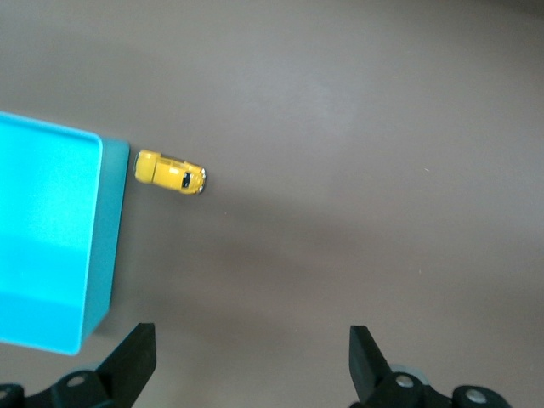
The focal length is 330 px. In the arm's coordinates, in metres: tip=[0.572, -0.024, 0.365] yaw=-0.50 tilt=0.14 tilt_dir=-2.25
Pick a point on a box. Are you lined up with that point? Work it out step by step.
Box: at (107, 239)
Spot straight below the gripper: (273, 194)
Offset right in the picture ≈ -0.248 m
Offset up in the picture ≈ -0.055 m
Picture right, in the arm's axes = (cos(yaw), sin(yaw)) = (cos(-0.50), sin(-0.50)) = (0.878, -0.479)
Picture up, in the arm's axes = (-sin(yaw), cos(yaw)) = (0.479, 0.878)
Move = offset right × picture right + offset up × picture up = -0.248 × (0.878, -0.479) + (-0.055) × (0.479, 0.878) = (-0.244, 0.071) m
Goal = tip + move = (0.572, -0.024) + (-0.244, 0.071) = (0.328, 0.047) m
Distance to move = √((-0.244)² + 0.071²) = 0.254 m
Lined up (within 0.02 m)? 0.254 ≥ 0.02, so no
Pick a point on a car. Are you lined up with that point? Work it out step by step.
Car: at (170, 172)
Spot straight below the gripper: (273, 194)
Offset right in the picture ≈ -0.146 m
Offset up in the picture ≈ 0.043 m
Picture right, in the arm's axes = (cos(yaw), sin(yaw)) = (cos(-0.50), sin(-0.50)) = (0.878, -0.479)
Picture up, in the arm's axes = (-sin(yaw), cos(yaw)) = (0.479, 0.878)
Move = offset right × picture right + offset up × picture up = -0.146 × (0.878, -0.479) + 0.043 × (0.479, 0.878) = (-0.108, 0.108) m
Goal = tip + move = (0.572, -0.024) + (-0.108, 0.108) = (0.464, 0.084) m
Distance to move = √((-0.108)² + 0.108²) = 0.153 m
Lined up (within 0.02 m)? 0.153 ≥ 0.02, so no
